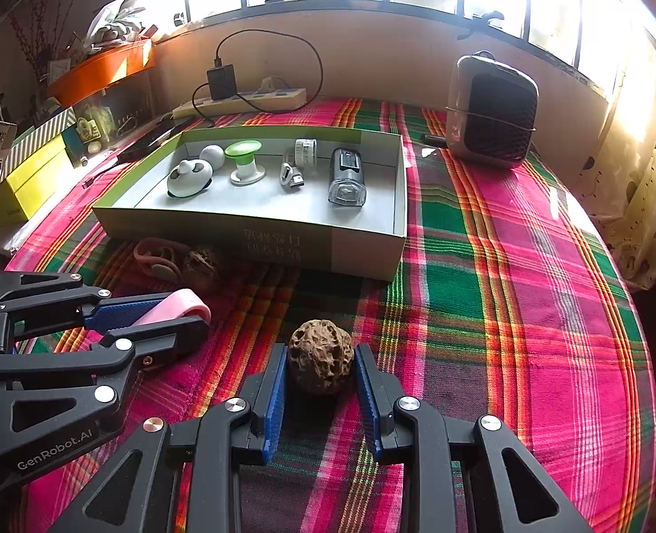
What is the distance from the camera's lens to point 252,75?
1.501 ft

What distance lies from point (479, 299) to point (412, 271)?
0.05 m

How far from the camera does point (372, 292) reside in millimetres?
152

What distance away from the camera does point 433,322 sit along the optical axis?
0.14 m

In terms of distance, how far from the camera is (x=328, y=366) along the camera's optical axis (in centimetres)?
10.0

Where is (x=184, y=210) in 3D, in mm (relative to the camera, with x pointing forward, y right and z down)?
(146, -85, -35)

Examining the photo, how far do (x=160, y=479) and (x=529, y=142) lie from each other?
0.41 metres

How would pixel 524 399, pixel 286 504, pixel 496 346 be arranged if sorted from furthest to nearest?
pixel 496 346 > pixel 524 399 > pixel 286 504

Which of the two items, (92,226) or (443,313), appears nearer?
(443,313)

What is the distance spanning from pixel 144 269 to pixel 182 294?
0.180ft

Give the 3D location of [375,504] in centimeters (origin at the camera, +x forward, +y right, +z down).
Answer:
(7.9, 2.1, 9.7)

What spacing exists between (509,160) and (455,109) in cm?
9.1

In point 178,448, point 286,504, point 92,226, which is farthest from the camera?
point 92,226

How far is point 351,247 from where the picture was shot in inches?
5.62

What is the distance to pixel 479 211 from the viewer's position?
21.2 cm

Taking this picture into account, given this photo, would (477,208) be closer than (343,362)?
No

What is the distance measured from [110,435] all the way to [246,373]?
0.07 meters

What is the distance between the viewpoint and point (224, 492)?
42mm

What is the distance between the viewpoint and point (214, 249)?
146 mm

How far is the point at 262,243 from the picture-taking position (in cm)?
15.4

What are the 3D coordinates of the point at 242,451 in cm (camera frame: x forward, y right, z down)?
(6.0, -2.3, 5.0)

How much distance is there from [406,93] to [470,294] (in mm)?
463
